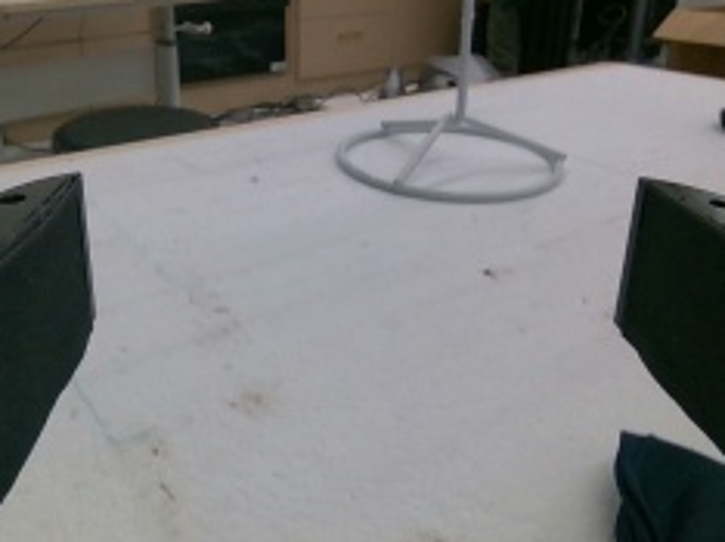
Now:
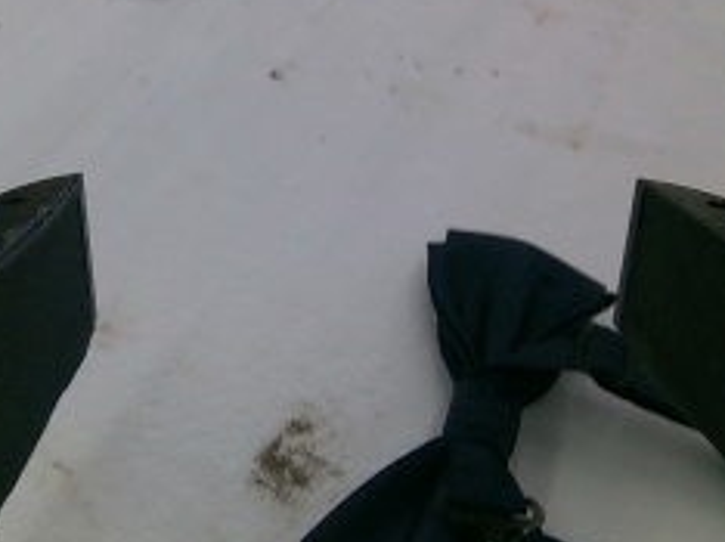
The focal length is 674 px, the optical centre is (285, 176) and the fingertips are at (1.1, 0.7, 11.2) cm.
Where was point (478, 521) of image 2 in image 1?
out of view
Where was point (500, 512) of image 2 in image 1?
out of view
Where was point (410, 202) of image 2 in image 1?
[602, 405]
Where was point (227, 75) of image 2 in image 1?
[442, 261]
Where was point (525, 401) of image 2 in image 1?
out of view
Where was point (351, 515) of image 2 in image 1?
out of view
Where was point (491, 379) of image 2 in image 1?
out of view
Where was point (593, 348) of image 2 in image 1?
out of view
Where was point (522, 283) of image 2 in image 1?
out of view
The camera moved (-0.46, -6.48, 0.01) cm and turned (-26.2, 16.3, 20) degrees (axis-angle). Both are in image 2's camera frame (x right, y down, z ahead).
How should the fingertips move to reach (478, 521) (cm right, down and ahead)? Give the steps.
In image 1: out of view, so can't triangulate
Depth ≈ 14.4 cm
Right of the camera ≈ 4.2 cm
Down from the camera ≈ 7.5 cm
Offset = (right, down, depth) − fingertips = (4.2, 7.5, 14.4) − (1.1, 0.7, 11.2) = (3.1, 6.8, 3.2) cm
Between the fingers? no
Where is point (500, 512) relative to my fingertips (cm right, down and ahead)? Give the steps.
In image 1: out of view, so can't triangulate
Depth ≈ 14.4 cm
Right of the camera = (x − centre x) × depth ÷ focal length = (500 − 285) × 14.4 ÷ 674 = 4.6 cm
Down from the camera = (y − centre y) × depth ÷ focal length = (512 − 176) × 14.4 ÷ 674 = 7.2 cm
Offset = (right, down, depth) − fingertips = (4.6, 7.2, 14.4) − (1.1, 0.7, 11.2) = (3.5, 6.5, 3.2) cm
Between the fingers? no
